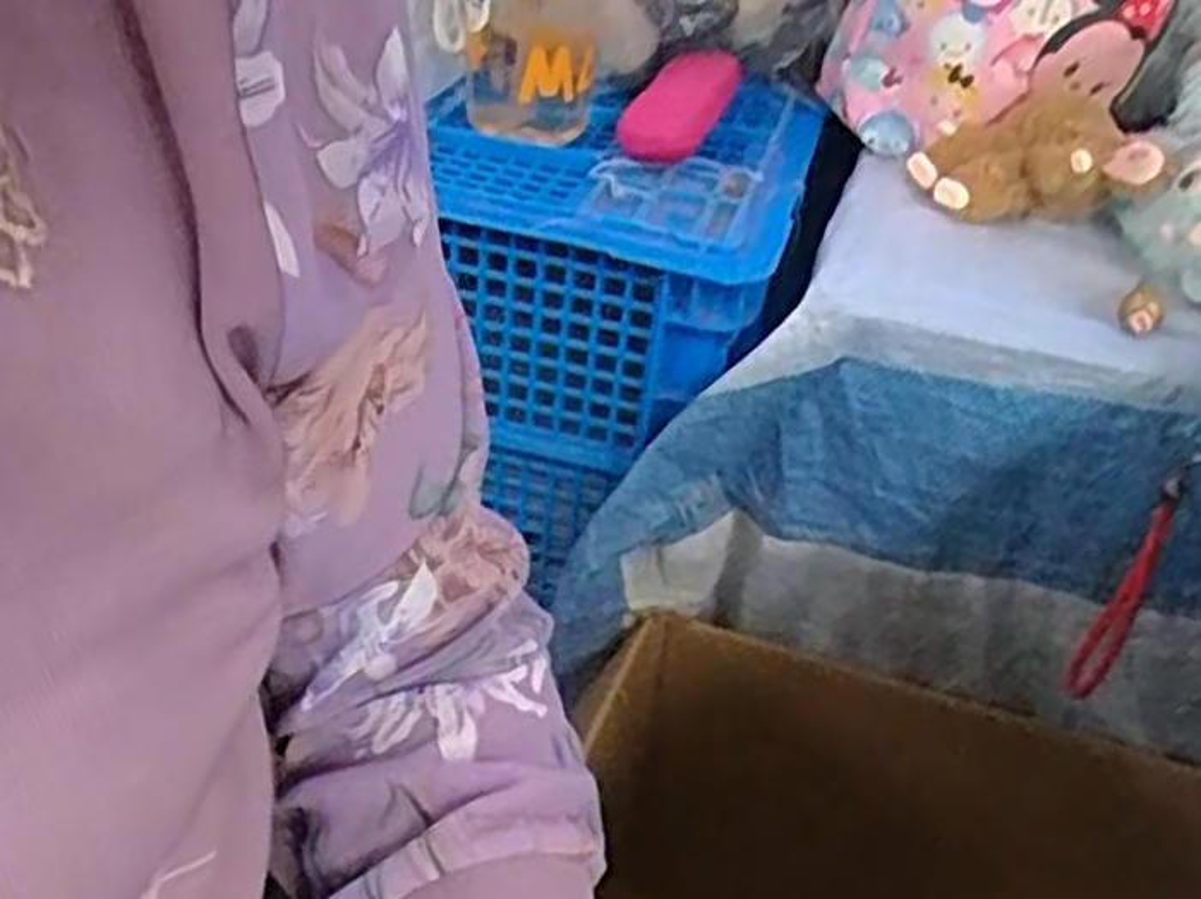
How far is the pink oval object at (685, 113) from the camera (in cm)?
75.0
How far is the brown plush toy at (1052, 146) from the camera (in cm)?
71.2
